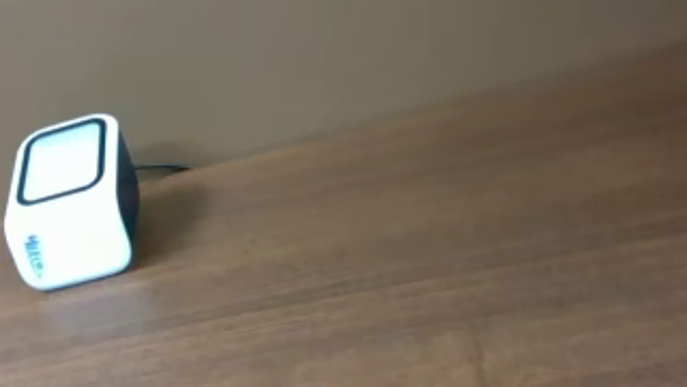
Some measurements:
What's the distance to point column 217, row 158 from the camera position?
25.2 inches
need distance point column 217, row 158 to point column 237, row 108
2.1 inches
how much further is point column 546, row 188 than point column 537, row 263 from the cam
2.6 inches
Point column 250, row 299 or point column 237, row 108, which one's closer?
point column 250, row 299
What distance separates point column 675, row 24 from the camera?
24.7 inches
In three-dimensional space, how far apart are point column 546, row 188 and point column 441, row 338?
6.1 inches
